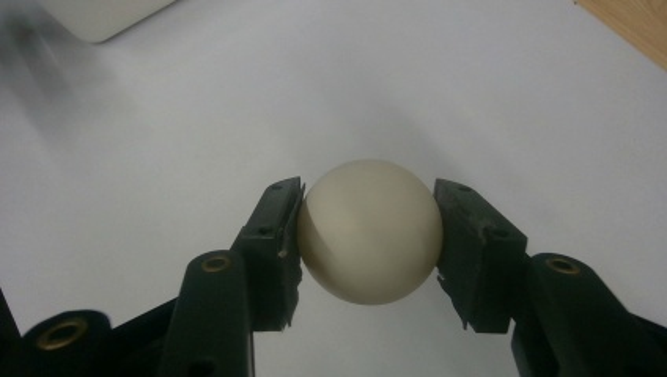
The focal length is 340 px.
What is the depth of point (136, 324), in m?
0.064
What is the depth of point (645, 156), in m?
0.256
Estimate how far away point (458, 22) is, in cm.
29.7
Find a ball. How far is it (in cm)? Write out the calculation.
Pixel: (368, 231)
Edge pixels: (298, 232), (442, 232)
Apparent span = 442 − 298 = 144 px
True span ≈ 3.8 cm
Distance = focal length × true span ÷ apparent span = 340 × 3.8 ÷ 144 = 9.0 cm
